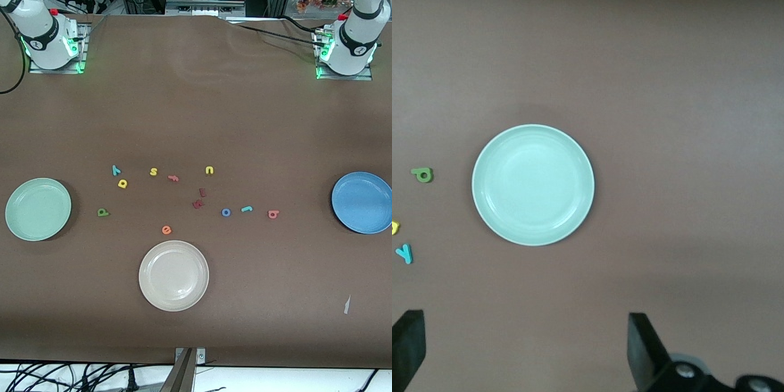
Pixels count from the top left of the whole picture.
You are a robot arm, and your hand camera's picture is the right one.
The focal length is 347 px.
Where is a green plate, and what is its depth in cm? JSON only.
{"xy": [534, 185], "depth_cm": 58.5}
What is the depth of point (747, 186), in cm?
58.7
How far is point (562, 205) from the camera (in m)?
0.589
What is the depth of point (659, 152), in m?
0.581
